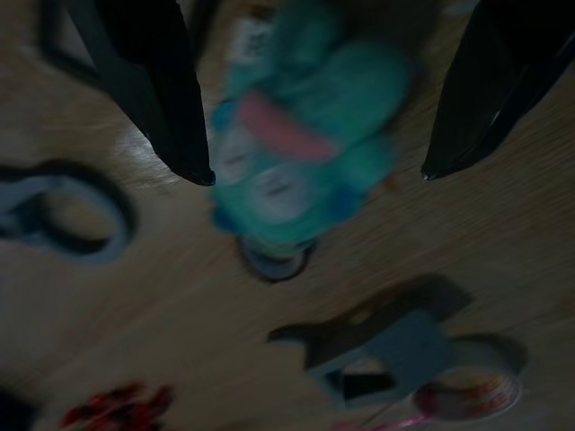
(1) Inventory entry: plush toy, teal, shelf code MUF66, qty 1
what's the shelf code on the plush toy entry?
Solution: The shelf code is MUF66.
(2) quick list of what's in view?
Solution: There's a teal plush toy, a tape dispenser with a roll of tape, a grey ring-shaped handle, something red at the bottom edge and the two dark gripper fingers, all over a wooden surface.
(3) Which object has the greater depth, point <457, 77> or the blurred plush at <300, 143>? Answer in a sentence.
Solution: That's the blurred plush at <300, 143>.
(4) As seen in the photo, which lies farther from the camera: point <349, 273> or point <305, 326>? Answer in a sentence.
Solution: Point <305, 326> is more distant.
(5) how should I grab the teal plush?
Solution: Close gently around its soft body
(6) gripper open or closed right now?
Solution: The gripper is open, with a wide gap between its two dark fingers.
